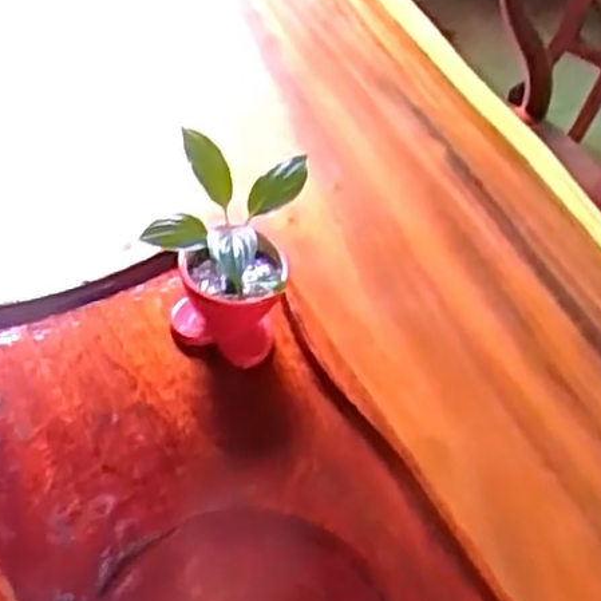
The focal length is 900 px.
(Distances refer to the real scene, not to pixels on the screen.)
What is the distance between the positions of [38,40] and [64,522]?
2.791ft

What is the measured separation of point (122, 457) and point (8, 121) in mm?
919

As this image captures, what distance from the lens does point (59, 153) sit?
4.599 ft

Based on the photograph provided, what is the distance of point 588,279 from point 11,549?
62.6cm

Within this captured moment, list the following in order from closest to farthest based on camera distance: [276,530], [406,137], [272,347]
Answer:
[276,530], [272,347], [406,137]

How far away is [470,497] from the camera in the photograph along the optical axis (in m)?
0.702

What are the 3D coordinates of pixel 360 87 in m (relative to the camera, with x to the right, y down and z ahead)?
(0.069, -0.254, 1.099)

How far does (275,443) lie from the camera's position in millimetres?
605

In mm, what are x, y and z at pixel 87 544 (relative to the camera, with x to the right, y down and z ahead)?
(-130, 149, 531)

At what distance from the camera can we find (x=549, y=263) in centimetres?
91.6

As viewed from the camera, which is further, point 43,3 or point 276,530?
point 43,3

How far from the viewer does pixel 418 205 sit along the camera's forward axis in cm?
89.7

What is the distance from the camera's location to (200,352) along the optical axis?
0.645 m

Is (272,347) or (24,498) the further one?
(272,347)

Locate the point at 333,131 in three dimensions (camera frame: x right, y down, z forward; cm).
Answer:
(3.5, -18.5, 100.6)

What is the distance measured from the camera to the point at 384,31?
3.961ft

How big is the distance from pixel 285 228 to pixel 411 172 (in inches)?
6.25

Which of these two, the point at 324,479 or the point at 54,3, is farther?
the point at 54,3

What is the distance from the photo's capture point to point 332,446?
2.009 ft

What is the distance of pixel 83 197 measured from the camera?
148.0 cm

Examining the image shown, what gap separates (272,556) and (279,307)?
0.622 feet

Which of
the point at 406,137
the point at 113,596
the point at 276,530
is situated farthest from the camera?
the point at 406,137

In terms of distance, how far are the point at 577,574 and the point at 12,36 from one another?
96.4cm
